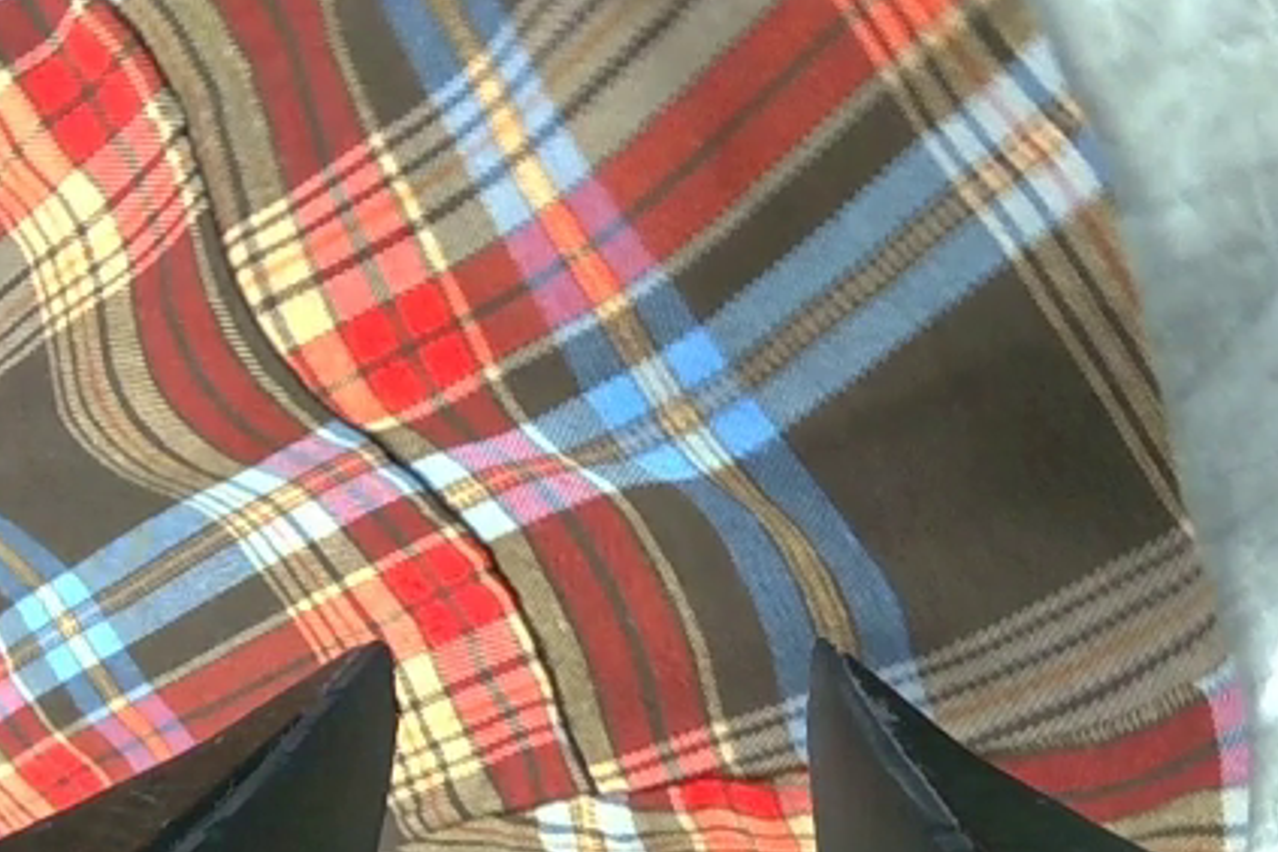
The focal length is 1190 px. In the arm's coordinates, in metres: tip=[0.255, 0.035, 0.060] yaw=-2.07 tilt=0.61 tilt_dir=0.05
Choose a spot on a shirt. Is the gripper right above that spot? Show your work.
Shirt: pixel (255, 267)
Where the gripper would land: (712, 543)
Error right in the picture ≈ -0.079 m
Error up in the picture ≈ 0.041 m
Picture right, in the arm's axes = (cos(yaw), sin(yaw)) = (cos(-2.07), sin(-2.07)) = (-0.479, -0.878)
Picture up, in the arm's axes = (-sin(yaw), cos(yaw)) = (0.878, -0.479)
Move = error right * picture right + error up * picture up = -0.079 * (-0.479, -0.878) + 0.041 * (0.878, -0.479) = (0.074, 0.050) m
Target = tip + move = (0.255, 0.035) + (0.074, 0.050) = (0.329, 0.085) m
Distance to move = sqrt(0.074^2 + 0.050^2) = 0.089 m
Lined up (within 0.02 m)? 0.089 >= 0.02, so no
